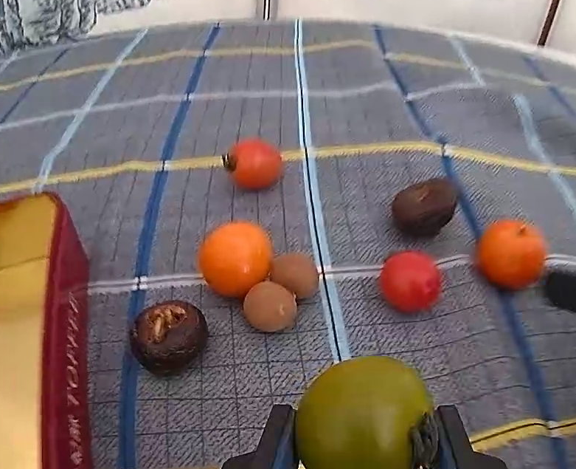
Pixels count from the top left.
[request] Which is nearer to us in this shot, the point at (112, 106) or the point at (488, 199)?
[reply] The point at (488, 199)
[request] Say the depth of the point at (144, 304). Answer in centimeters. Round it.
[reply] 24 cm
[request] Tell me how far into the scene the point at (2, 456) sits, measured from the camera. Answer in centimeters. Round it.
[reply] 17 cm
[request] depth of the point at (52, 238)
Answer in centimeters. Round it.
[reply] 20 cm
